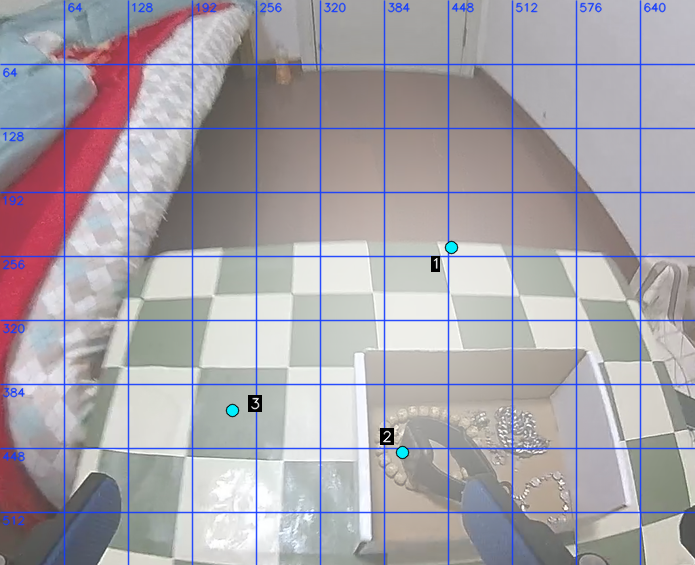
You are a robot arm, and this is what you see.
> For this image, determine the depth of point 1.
0.447 m
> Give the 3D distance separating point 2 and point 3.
0.139 m
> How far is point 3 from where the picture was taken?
0.312 m
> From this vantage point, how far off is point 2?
0.281 m
